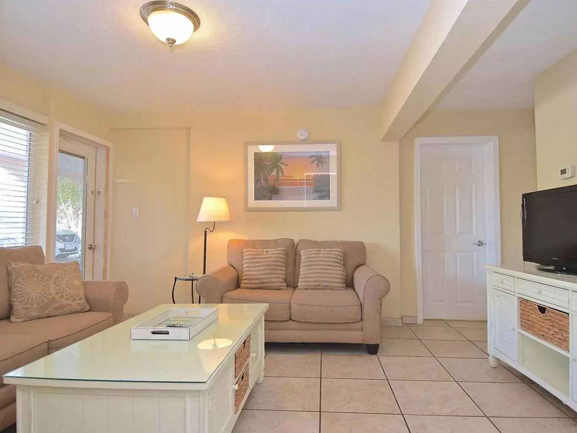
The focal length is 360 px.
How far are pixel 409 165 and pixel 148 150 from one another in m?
2.91

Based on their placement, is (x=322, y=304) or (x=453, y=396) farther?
(x=322, y=304)

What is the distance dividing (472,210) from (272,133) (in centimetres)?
235

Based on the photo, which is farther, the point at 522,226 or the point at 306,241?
the point at 306,241

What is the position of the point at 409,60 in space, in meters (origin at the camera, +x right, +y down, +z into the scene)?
(0.84, -1.08, 2.46)

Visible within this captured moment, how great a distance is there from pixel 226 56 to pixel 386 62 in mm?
1207

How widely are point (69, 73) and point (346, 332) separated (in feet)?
10.1

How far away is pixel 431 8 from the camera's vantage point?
6.41ft

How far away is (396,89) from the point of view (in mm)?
2915

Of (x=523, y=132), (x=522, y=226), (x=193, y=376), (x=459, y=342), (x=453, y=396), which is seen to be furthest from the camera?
(x=523, y=132)

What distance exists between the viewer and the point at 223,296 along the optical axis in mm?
3012

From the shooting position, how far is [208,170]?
394cm

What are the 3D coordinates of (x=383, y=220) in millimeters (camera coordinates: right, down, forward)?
(996, 46, 3713)

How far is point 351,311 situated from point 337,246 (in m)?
0.85

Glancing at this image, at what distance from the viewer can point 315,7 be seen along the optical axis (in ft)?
6.69

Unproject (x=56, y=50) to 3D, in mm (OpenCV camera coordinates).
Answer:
(-1663, -1191, 2599)

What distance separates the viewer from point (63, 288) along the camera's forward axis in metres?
2.43

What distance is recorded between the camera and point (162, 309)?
2.29 meters

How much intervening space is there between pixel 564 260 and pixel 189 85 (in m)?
3.11

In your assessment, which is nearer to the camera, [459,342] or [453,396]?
[453,396]

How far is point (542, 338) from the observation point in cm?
203

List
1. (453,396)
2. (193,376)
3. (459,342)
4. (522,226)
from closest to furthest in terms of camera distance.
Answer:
(193,376)
(453,396)
(522,226)
(459,342)

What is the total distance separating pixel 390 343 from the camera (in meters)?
3.13
